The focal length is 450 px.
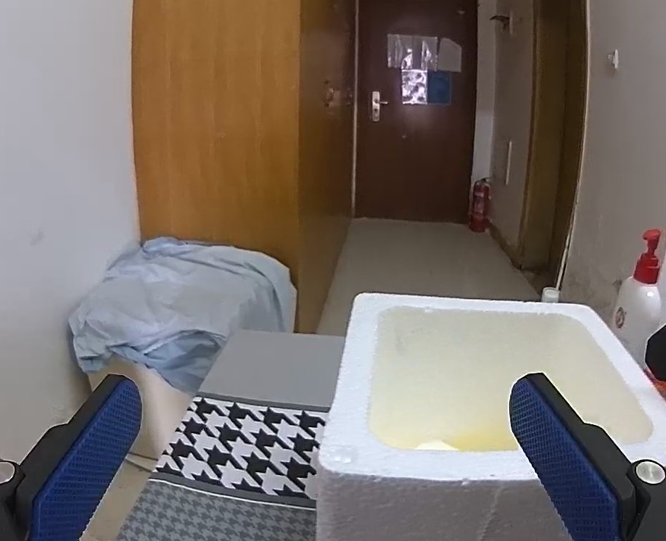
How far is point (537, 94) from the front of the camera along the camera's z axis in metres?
2.44

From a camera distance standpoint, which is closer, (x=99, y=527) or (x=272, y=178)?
(x=99, y=527)

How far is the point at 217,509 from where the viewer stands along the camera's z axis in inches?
12.28

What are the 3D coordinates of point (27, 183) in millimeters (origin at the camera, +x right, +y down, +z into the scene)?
(-757, -207, 906)

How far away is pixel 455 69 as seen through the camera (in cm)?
343.7

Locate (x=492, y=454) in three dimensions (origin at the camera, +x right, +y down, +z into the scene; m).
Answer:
(0.066, 0.076, 0.165)

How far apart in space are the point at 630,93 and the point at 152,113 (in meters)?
1.80

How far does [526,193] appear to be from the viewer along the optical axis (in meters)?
2.71

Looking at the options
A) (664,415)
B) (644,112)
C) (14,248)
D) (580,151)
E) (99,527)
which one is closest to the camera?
(664,415)

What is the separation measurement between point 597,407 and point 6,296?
1131 mm

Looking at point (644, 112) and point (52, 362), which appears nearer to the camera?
point (52, 362)

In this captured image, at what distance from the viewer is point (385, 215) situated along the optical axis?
396.5 cm

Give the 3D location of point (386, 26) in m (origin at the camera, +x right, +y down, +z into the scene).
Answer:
(0.464, -2.064, 3.372)

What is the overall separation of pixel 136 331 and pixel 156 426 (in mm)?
300

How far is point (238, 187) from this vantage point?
141.9cm

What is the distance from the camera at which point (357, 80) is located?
11.722 feet

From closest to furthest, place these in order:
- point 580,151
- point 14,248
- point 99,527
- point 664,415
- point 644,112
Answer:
1. point 664,415
2. point 14,248
3. point 99,527
4. point 644,112
5. point 580,151

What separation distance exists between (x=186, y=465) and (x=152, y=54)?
1367 millimetres

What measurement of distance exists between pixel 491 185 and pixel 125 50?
3.14 m

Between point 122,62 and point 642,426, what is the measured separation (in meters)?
1.55

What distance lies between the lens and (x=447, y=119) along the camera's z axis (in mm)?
3603

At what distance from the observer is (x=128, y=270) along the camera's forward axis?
1327mm
